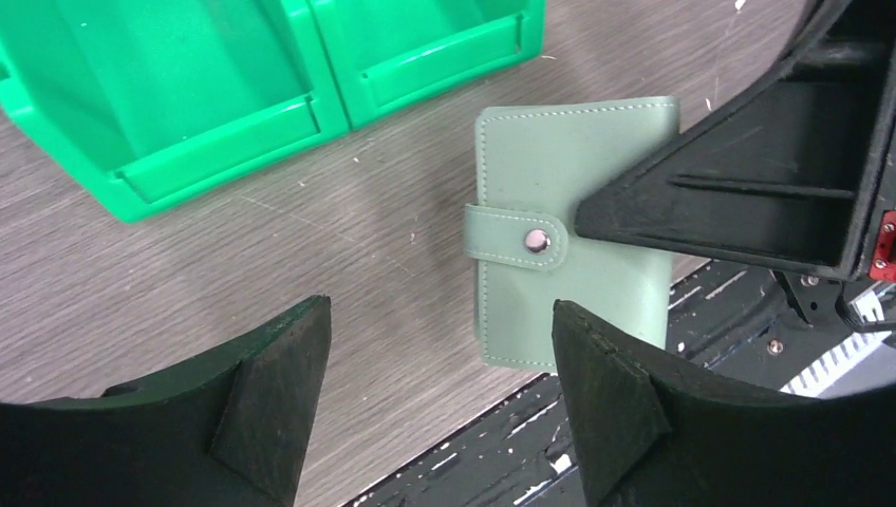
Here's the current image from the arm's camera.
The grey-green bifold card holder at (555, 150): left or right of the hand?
right

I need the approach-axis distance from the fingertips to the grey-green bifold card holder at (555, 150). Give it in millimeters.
59

